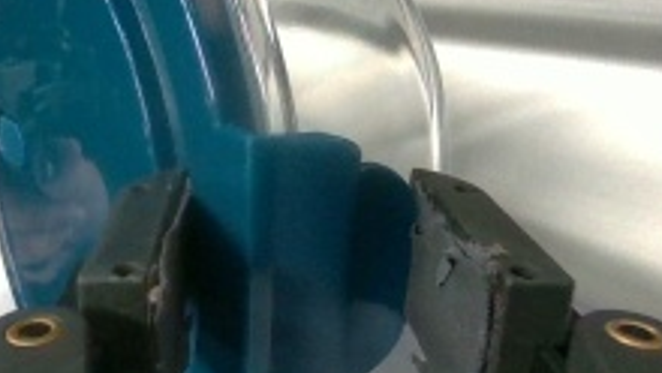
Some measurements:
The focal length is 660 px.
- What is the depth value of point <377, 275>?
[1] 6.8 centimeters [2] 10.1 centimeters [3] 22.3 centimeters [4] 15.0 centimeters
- 2
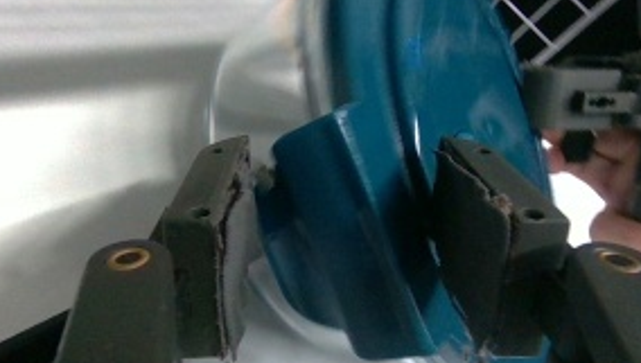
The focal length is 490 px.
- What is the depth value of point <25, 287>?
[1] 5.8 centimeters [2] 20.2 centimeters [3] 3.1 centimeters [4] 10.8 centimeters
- 4
